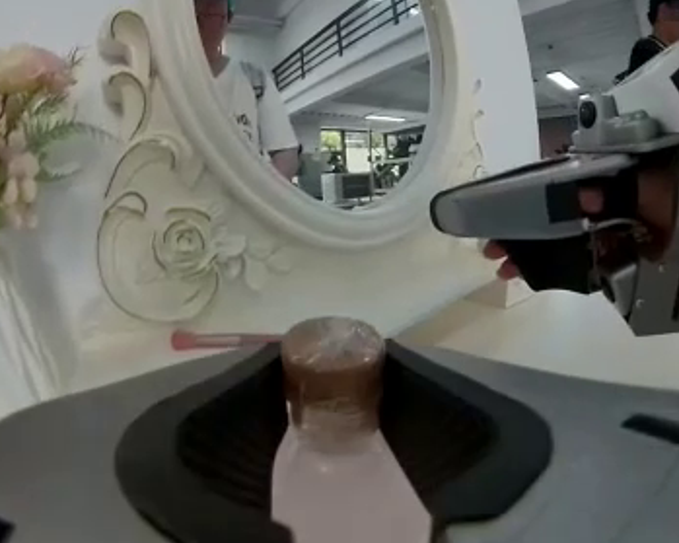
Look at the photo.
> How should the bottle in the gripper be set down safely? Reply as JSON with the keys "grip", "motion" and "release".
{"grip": "hold it firmly by the sides without squeezing hard", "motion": "keep it upright and lower it slowly onto a clear spot on the table", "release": "open the fingers only once the base is resting steadily"}
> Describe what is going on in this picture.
A gripper with dark, ribbed fingers is holding a pale pink bottle with a shiny brown cap in front of an ornate white mirror. A pinkish brush lies on the tabletop behind it, with flowers on the left and another hand-held gripper device on the right. The mirror reflects a person in a white T-shirt and a large room with a railed upper level.
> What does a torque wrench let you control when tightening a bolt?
How much turning force is applied.
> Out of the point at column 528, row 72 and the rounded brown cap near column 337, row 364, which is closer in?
the rounded brown cap near column 337, row 364
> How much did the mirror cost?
I can't tell the mirror's price from a photo.
